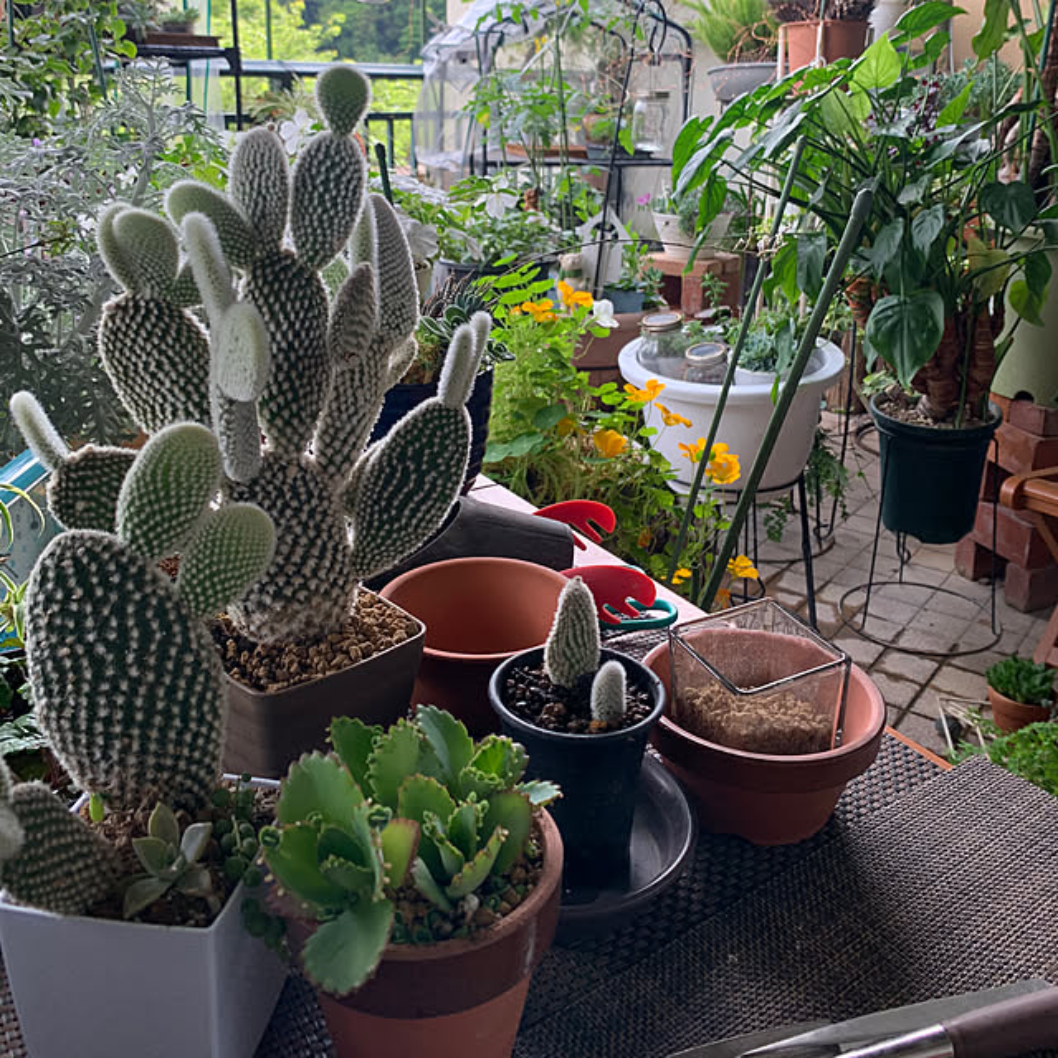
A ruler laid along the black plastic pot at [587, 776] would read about 0.14 m.
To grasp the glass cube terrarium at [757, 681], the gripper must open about 0.09 m.
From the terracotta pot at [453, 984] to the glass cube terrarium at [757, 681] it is 0.34 m.
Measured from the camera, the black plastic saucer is 0.87 m away.
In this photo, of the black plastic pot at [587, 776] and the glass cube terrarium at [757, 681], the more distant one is the glass cube terrarium.
